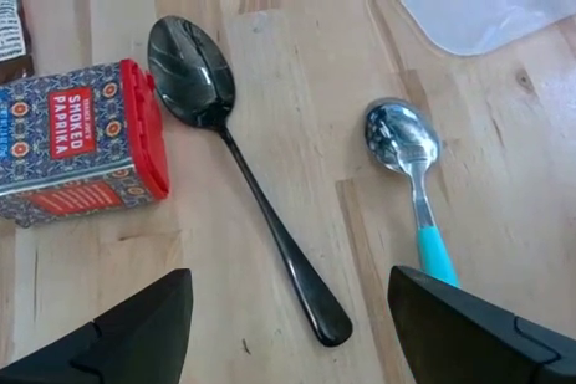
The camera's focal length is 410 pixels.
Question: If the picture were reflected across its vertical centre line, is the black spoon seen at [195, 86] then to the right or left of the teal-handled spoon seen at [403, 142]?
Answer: right

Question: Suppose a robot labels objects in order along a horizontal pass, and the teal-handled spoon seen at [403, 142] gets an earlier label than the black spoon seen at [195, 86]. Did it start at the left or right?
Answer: right

